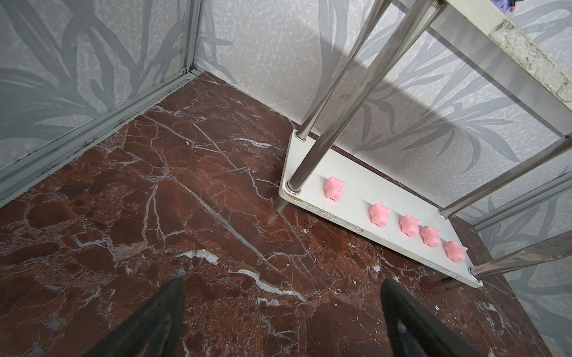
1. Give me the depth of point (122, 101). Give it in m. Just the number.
0.442
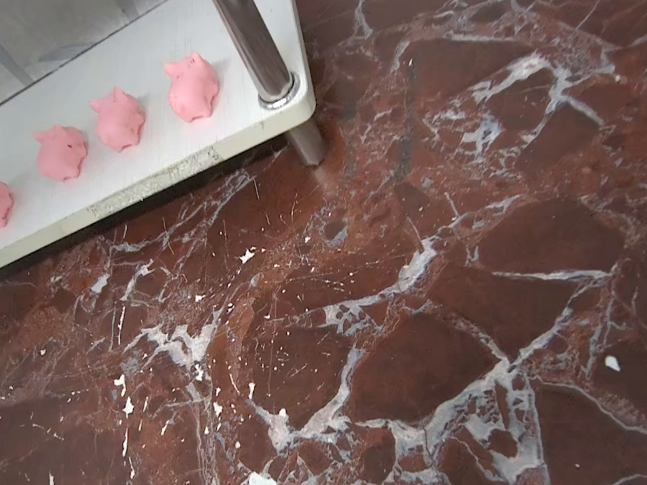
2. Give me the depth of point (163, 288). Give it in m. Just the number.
0.349
